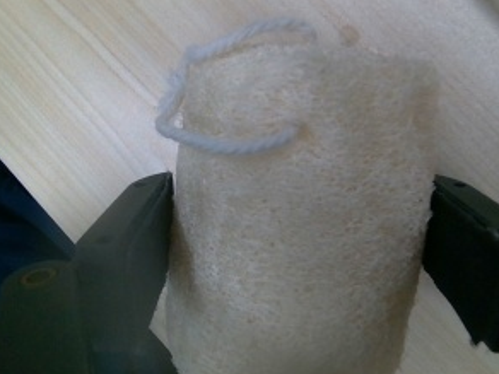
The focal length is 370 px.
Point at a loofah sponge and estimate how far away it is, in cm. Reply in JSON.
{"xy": [301, 226], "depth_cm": 7.2}
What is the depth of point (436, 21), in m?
0.105
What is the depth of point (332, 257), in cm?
7.4
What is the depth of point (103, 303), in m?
0.066
